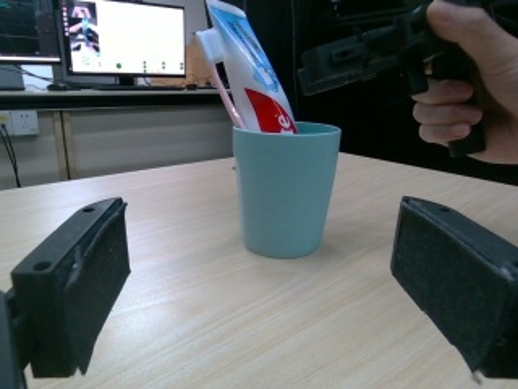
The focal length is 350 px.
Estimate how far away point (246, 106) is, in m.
0.28
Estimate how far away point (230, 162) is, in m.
0.61
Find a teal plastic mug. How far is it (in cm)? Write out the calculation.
Pixel: (285, 162)
Endpoints: (238, 189), (331, 189)
Size in pixels = 331 − 238 = 93 px
Real size ≈ 7.2 cm
Depth = focal length × real size / size in pixels = 350 × 7.2 / 93 = 27.1 cm
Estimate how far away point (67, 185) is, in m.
0.47
